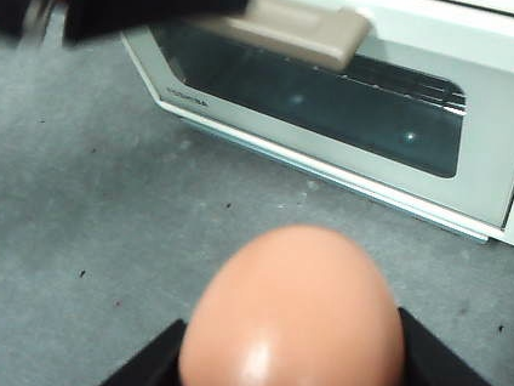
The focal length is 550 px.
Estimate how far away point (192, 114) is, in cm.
45.6
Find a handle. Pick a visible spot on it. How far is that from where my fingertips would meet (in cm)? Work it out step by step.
Where the fingertips would meet: pixel (291, 331), depth ≈ 12.3 cm
Handle: pixel (303, 32), depth ≈ 24.9 cm
Ahead = object depth - fingertip depth = 24.9 - 12.3 = 12.6 cm
Right of the fingertips ≈ 0.7 cm
Down from the fingertips ≈ -10.6 cm
Straight-line distance = √(ahead² + right² + down²) = √(12.6² + 0.7² + (-10.6)²) = 16.5 cm
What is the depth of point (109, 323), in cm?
39.3
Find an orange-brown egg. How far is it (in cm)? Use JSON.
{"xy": [290, 352], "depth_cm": 8.5}
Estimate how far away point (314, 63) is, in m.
0.25
